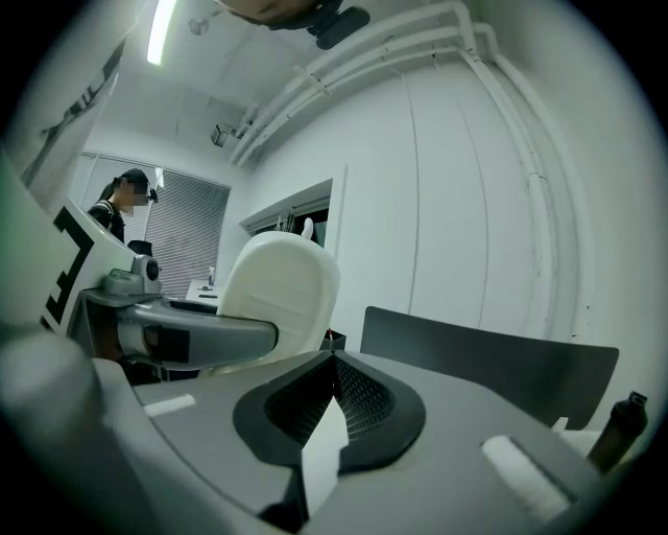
Q: If I'm looking through this camera, how far away is the surface at (360, 315)? A rough figure will do.
A: Roughly 79 centimetres.
Q: Tell me the distance from the viewpoint to the surface at (461, 192). A rough figure will do.
A: Roughly 54 centimetres.
Q: Distance between the surface at (460, 358) and the surface at (337, 239) please
A rough figure will do.
A: Roughly 80 centimetres.
